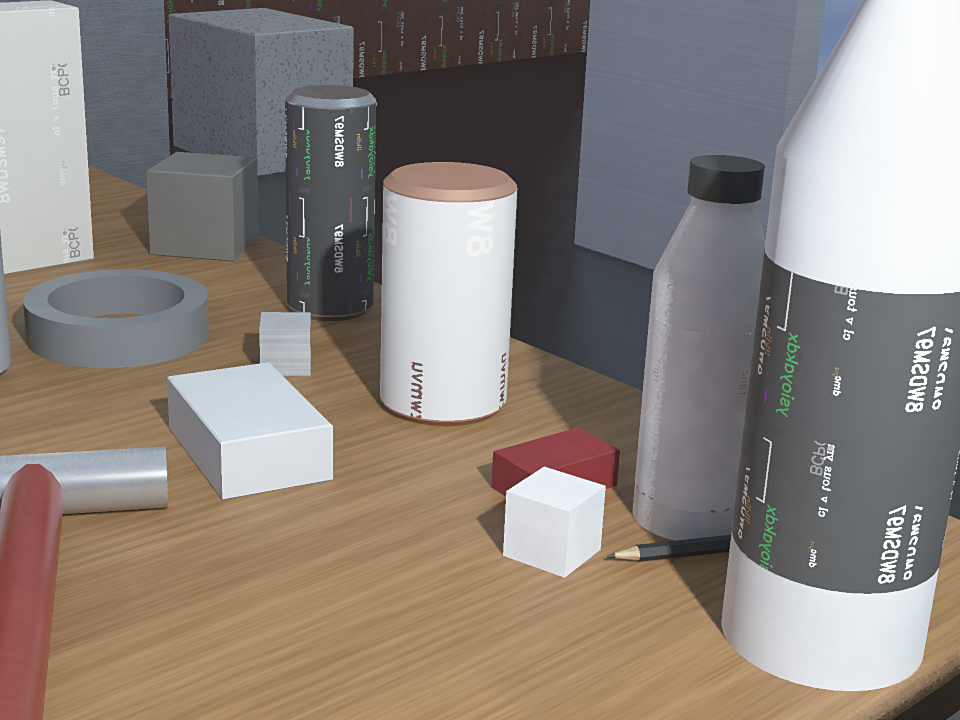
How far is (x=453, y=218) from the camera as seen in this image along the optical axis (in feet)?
2.199

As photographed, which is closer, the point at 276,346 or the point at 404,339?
the point at 404,339

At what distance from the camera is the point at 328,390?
751 millimetres

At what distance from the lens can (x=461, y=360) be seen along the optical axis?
697 mm

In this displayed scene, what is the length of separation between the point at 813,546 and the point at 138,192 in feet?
2.496

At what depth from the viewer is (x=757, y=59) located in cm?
280.6

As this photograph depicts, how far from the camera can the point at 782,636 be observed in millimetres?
508

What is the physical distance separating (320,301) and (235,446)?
23.6 cm

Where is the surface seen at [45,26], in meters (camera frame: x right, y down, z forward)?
(-0.270, -0.207, 0.879)

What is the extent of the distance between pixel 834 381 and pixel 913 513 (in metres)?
0.057

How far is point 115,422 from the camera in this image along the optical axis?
0.701 metres

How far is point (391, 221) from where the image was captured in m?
0.686

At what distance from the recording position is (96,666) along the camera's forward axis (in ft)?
1.650

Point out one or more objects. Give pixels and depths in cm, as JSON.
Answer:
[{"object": "box", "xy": [249, 430], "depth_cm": 63.0}, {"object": "can", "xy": [330, 200], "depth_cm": 82.2}]

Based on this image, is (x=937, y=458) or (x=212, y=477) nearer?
(x=937, y=458)

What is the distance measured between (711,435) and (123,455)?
25.0 centimetres

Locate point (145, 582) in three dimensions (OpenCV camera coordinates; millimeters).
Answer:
(-132, 88, 558)

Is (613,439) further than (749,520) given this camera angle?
Yes
